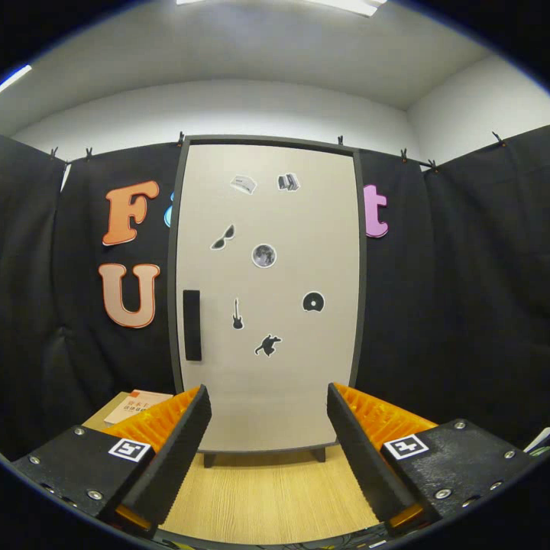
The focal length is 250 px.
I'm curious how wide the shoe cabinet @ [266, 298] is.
37.2 cm
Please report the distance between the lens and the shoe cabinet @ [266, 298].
45.0 cm
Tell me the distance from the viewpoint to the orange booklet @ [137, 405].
70.2 cm
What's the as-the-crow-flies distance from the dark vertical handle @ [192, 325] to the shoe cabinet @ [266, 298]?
14.5 cm
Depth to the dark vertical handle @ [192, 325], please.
42.2 cm
